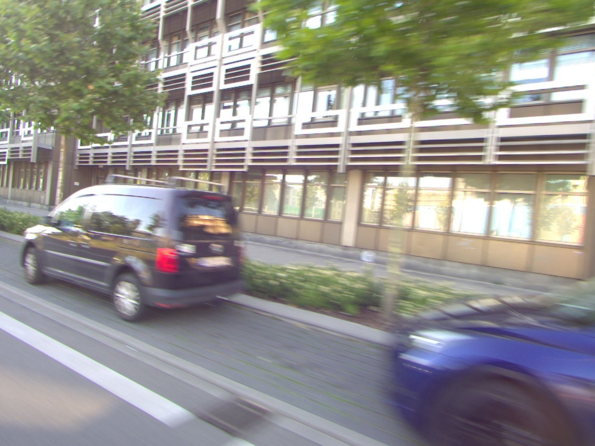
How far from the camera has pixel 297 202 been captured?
55.2 feet

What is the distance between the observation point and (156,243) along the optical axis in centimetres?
464

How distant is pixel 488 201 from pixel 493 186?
0.51m

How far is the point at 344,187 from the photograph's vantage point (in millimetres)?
15332

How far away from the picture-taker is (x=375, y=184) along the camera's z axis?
16.4 meters

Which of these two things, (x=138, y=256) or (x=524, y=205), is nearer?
(x=138, y=256)

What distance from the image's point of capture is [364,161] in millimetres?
14568

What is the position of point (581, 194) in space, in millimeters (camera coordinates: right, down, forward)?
(8289, -808, 10754)

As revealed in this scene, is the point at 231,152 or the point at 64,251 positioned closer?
the point at 64,251

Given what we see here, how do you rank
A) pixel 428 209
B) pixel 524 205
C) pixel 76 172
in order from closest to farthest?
1. pixel 524 205
2. pixel 428 209
3. pixel 76 172

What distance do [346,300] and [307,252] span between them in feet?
32.8

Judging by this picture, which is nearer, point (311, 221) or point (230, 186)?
point (311, 221)

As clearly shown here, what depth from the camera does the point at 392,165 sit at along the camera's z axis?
41.9 ft

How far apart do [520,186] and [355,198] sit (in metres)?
5.66

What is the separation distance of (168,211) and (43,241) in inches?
111

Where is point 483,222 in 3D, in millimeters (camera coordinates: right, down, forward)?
(6219, -14, 12304)

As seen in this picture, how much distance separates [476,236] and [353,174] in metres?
5.08

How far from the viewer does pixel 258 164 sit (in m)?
16.4

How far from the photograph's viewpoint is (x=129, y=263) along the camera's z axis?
4.77 meters

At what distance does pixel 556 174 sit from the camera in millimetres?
11241

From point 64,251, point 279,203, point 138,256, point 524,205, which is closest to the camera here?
point 138,256

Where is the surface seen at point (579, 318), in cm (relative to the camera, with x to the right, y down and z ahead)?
(196, 64, 254)

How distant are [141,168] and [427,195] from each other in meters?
17.6
